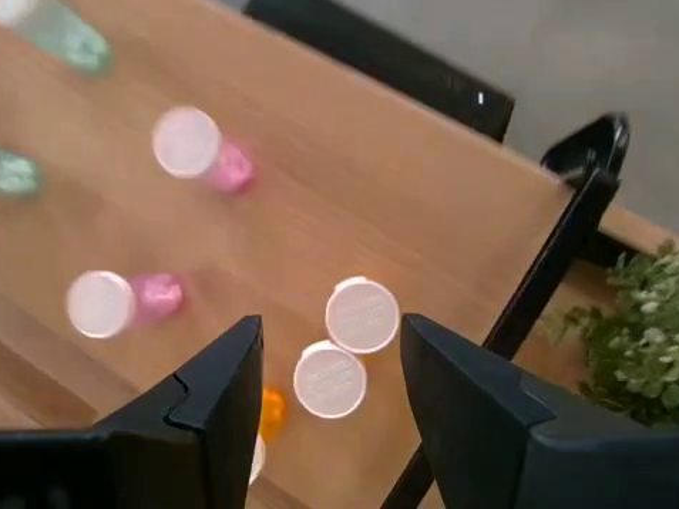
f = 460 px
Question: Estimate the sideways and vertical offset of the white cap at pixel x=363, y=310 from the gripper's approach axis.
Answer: Move 0.014 m to the right and 0.021 m down.

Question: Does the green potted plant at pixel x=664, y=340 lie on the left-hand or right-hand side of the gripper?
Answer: Pretty sure it's right.

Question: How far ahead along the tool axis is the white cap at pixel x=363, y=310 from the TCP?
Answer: The white cap at pixel x=363, y=310 is 0.051 m ahead.

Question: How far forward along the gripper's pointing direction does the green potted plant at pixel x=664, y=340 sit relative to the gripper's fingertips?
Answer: Approx. 0.070 m.

